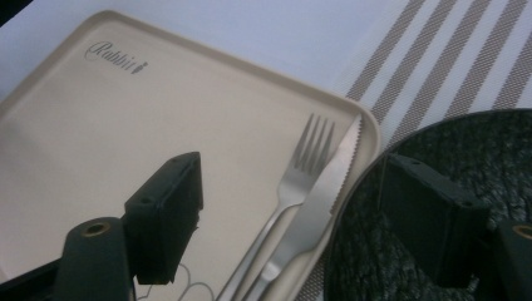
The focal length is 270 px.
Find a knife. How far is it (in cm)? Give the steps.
Position in the image: (301, 236)
Endpoints: (301, 206), (328, 222)
Span in the image = √((328 - 301)² + (222 - 206)²) = 31 px
Physical span ≈ 2.0 cm
Depth = focal length · physical span / span in the image = 270 · 2.0 / 31 = 17.4 cm
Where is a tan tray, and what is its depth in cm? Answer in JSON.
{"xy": [137, 97], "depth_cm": 26.7}
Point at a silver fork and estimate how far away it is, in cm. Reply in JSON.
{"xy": [308, 163], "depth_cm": 19.6}
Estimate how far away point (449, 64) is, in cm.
20.3
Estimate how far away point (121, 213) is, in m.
0.22
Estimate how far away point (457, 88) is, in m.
0.19
